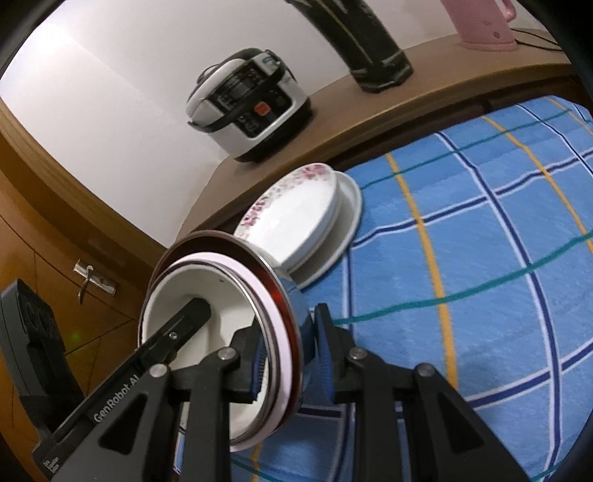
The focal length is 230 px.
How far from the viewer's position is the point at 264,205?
33.6cm

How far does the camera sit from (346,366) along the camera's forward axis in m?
0.074

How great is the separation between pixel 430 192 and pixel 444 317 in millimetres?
124

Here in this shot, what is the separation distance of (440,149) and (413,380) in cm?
25.4

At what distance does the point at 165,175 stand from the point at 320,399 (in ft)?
2.184

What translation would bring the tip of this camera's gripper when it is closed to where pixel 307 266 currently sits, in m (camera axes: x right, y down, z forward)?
(0.017, -0.024, 0.103)

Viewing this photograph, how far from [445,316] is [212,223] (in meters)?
0.436

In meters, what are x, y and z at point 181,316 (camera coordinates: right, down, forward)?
(-0.069, 0.040, 0.129)

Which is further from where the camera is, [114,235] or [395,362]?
[114,235]

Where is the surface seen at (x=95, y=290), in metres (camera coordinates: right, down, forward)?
(-0.567, 0.108, 0.477)

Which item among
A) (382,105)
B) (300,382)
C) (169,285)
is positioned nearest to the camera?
(300,382)

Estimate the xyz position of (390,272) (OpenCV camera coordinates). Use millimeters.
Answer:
(86, 16, 179)

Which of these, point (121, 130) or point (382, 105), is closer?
point (382, 105)

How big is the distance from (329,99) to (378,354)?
49.2 centimetres

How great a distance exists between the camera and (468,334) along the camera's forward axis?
0.111 metres

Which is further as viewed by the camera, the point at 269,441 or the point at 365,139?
the point at 365,139

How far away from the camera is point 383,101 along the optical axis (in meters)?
0.257

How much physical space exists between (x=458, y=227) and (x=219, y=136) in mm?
405

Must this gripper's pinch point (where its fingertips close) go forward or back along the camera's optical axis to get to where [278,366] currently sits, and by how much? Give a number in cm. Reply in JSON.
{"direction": "back", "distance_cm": 4.2}

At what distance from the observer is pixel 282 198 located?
0.327 meters

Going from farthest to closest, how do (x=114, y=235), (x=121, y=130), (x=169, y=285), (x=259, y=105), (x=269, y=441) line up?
1. (x=121, y=130)
2. (x=114, y=235)
3. (x=259, y=105)
4. (x=269, y=441)
5. (x=169, y=285)

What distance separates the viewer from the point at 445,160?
7.50 inches

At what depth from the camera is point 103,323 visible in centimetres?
46.7

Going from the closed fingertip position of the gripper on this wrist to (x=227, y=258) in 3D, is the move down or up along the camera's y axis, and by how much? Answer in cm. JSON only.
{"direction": "up", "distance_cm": 3.4}

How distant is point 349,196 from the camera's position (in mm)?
263

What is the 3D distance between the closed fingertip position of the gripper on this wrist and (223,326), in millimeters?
54

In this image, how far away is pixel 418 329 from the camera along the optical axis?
0.452 feet
